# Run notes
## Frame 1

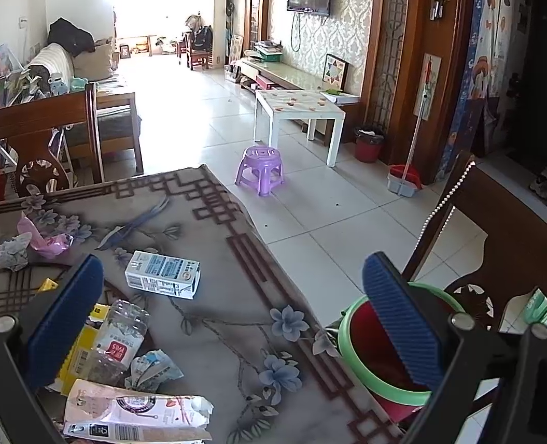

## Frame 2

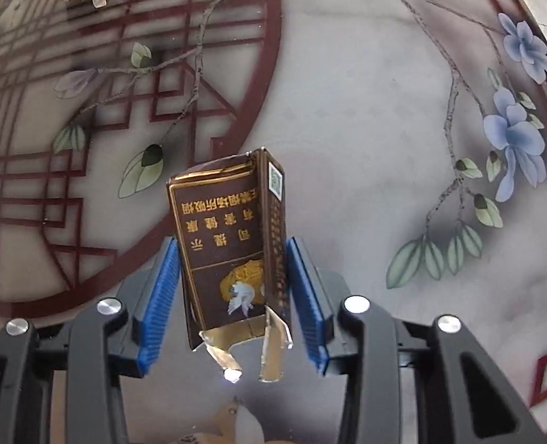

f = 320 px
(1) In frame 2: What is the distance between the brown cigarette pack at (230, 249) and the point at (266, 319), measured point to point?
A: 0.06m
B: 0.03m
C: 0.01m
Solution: B
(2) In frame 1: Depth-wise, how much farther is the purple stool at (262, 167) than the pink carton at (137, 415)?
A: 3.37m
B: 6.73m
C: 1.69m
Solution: C
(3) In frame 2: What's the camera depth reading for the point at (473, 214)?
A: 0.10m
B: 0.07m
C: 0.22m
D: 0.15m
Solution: D
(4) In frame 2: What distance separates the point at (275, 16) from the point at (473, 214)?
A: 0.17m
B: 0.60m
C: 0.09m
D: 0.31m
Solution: A
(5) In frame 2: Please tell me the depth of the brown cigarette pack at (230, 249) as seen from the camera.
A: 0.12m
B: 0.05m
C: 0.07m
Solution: A
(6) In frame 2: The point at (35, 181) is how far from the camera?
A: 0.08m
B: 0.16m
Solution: B
